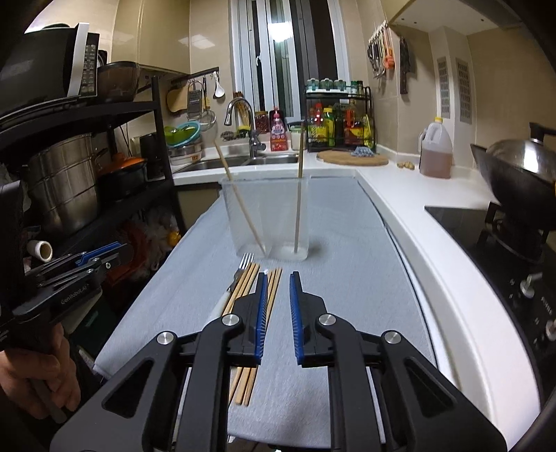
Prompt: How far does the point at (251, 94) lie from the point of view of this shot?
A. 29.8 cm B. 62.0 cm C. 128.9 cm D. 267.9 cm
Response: C.

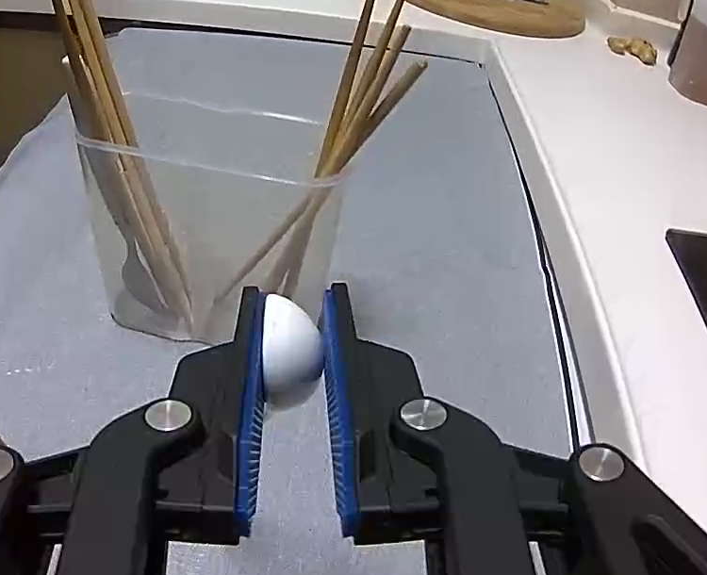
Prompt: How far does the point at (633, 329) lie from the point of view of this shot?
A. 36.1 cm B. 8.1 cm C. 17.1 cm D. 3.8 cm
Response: A.

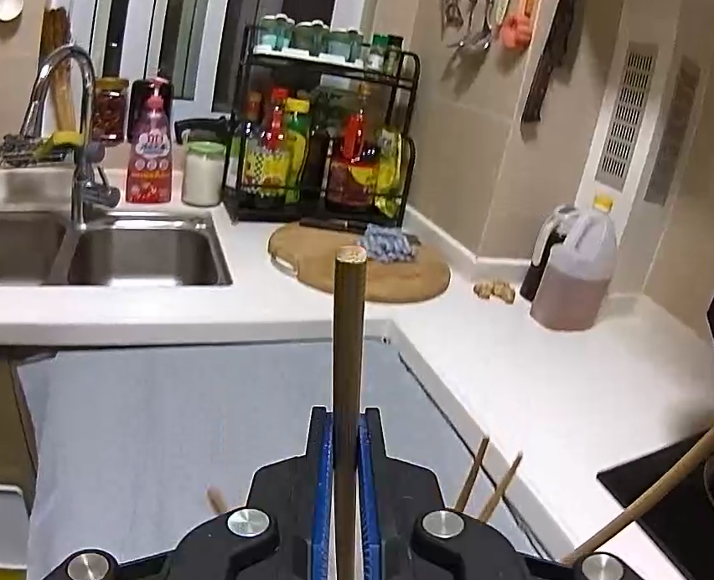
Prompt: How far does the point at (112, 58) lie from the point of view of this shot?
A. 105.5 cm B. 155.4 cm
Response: A.

